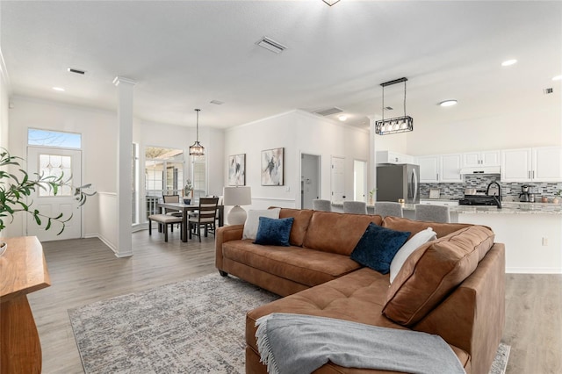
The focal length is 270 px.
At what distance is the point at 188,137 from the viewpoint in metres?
8.07

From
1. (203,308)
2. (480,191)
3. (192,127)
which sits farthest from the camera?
(192,127)

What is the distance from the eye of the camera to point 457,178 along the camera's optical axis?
22.0 ft

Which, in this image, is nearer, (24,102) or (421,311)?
(421,311)

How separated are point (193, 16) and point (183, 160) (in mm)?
5676

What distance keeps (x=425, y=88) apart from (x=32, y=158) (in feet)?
25.2

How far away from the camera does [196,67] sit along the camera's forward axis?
13.1 ft

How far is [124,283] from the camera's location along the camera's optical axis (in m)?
3.35

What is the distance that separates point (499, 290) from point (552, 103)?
5.95 meters

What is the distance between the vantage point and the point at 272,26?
2.95 metres

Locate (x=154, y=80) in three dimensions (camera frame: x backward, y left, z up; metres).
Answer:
(-4.52, 2.10, 1.78)

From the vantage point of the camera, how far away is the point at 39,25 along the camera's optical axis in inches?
117

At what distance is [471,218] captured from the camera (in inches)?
160

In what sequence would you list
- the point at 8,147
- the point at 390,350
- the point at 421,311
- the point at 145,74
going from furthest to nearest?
the point at 8,147, the point at 145,74, the point at 421,311, the point at 390,350

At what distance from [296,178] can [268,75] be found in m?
2.46

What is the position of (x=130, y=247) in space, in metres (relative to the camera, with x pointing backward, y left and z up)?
(-4.61, 2.56, -1.02)

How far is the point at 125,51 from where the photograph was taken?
353cm

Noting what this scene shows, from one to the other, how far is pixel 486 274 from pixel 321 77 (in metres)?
3.66

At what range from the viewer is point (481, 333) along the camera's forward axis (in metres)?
1.36

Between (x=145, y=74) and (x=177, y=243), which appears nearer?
(x=145, y=74)

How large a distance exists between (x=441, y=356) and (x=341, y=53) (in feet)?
11.2

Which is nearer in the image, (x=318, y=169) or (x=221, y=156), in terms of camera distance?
(x=318, y=169)

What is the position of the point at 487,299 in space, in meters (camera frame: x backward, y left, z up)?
(-1.44, -1.10, -0.60)
